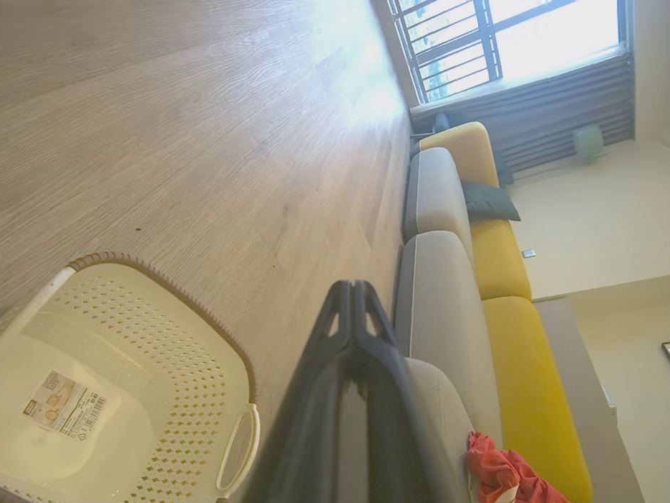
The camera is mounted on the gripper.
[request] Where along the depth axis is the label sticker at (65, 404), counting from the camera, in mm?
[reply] 396
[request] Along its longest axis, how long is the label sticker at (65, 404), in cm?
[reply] 7.8
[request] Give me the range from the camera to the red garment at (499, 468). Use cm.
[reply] 62.8
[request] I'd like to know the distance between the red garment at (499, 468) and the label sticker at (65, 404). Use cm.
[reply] 67.9
